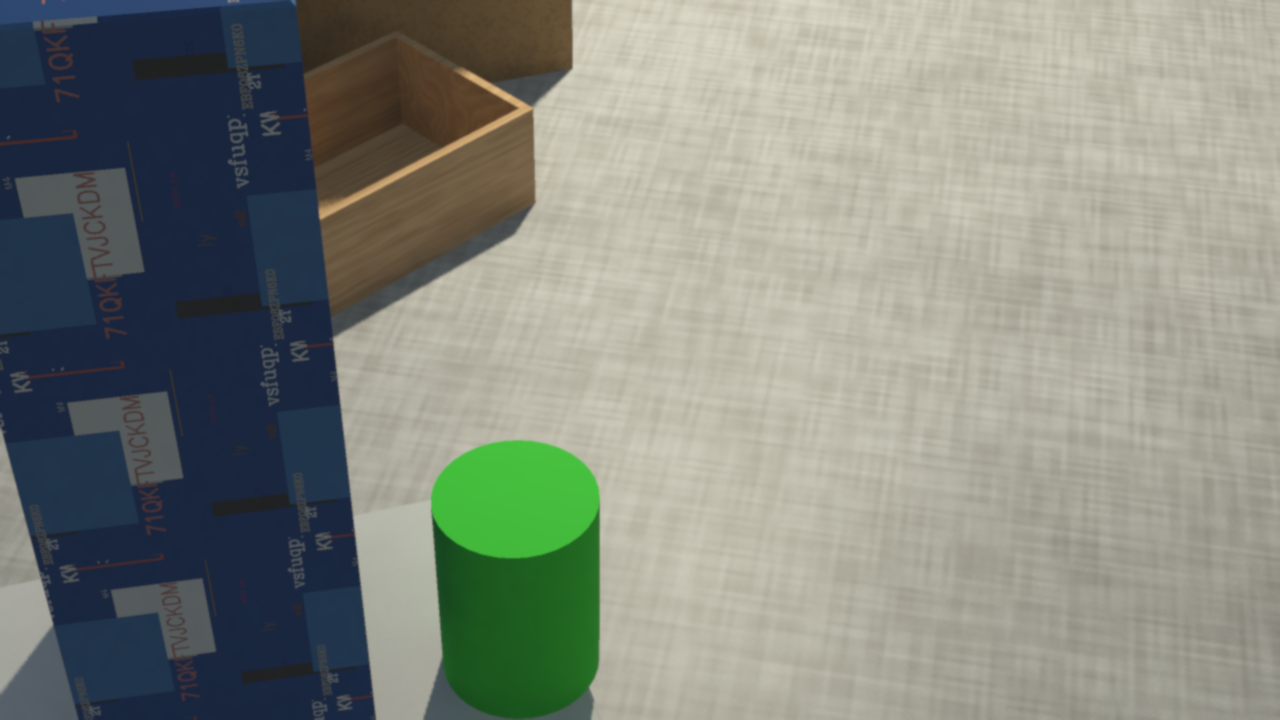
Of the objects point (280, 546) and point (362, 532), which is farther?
point (362, 532)

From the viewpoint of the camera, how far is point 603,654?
0.60 metres

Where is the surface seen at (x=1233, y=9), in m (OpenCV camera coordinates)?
(0.278, -0.164, 0.910)

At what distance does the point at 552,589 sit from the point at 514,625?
0.043ft

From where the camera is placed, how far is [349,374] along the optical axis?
699mm

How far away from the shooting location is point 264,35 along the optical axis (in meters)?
0.33

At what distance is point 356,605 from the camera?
16.63 inches

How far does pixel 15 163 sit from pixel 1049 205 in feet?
1.73

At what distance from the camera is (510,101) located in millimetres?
757

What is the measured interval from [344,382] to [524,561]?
28.5cm

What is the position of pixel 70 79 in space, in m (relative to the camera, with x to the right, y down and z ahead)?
(-0.096, -0.047, 0.328)

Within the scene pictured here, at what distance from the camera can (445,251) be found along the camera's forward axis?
2.477 feet

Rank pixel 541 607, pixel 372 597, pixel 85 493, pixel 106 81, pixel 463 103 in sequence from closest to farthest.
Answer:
pixel 106 81 → pixel 85 493 → pixel 541 607 → pixel 372 597 → pixel 463 103

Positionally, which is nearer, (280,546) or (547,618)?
(280,546)

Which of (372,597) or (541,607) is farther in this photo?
(372,597)

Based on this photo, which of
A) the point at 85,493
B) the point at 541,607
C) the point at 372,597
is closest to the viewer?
the point at 85,493

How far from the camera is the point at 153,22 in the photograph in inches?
12.77

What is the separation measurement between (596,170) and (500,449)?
36.4cm

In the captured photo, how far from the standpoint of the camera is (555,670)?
45.1 cm

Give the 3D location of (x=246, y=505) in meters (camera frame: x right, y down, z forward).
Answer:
(-0.081, 0.030, 0.398)

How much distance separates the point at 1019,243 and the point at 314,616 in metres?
0.42

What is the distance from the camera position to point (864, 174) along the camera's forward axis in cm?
80.1

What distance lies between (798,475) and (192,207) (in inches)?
13.68
